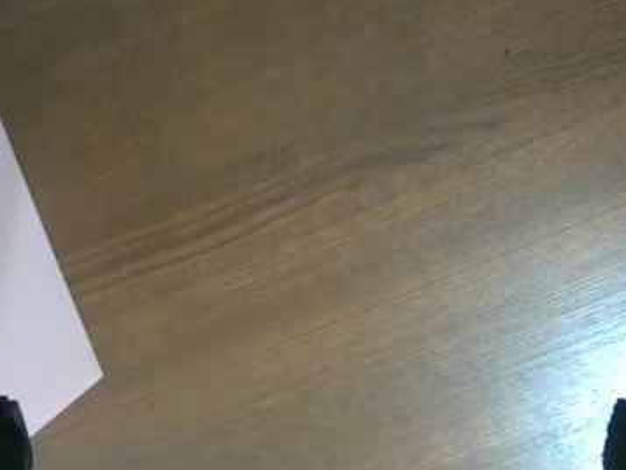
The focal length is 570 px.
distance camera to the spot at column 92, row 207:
13.9 in
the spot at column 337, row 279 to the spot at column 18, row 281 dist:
7.2 in
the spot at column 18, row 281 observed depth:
12.0 in
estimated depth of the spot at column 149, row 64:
13.7 in
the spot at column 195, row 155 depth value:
13.8 in
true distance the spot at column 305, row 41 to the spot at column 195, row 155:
3.8 in
